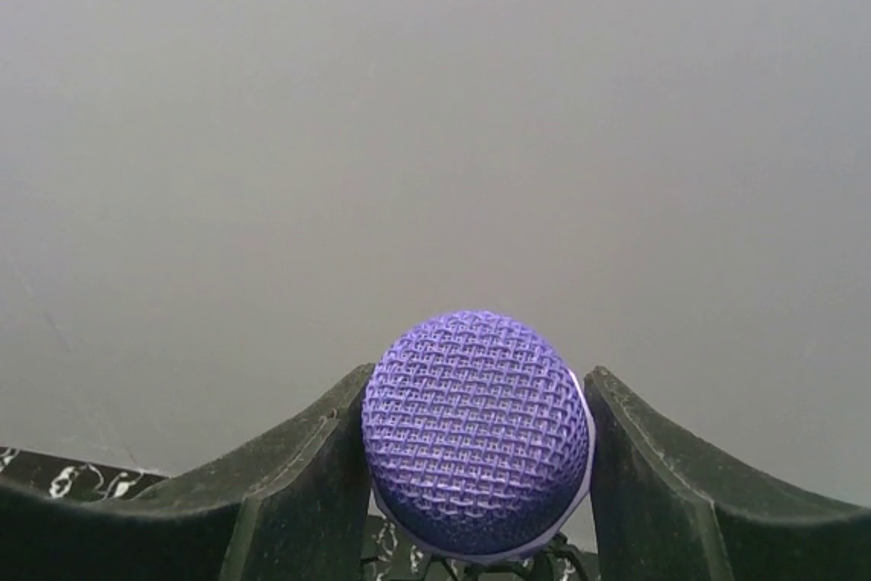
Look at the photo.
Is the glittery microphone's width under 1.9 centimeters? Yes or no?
No
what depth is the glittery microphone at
11.5 centimeters
